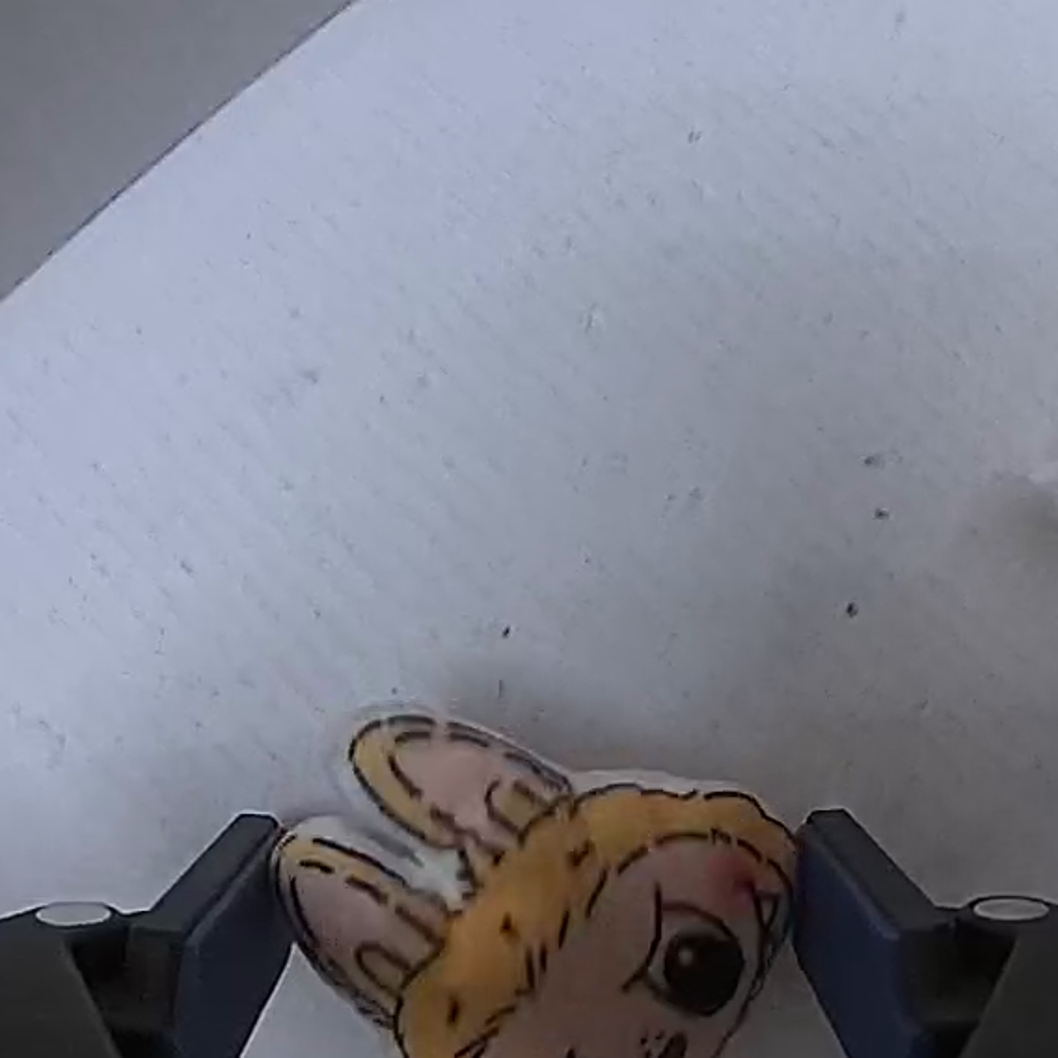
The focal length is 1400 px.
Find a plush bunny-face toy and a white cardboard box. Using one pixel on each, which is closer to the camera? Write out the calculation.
Plush bunny-face toy: at (563, 949), depth ≈ 13.1 cm
White cardboard box: at (449, 41), depth ≈ 19.9 cm
Depths: 13.1 < 19.9
Closer to the camera: plush bunny-face toy
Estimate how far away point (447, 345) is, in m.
0.187
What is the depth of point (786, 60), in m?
0.199
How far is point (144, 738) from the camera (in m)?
0.172
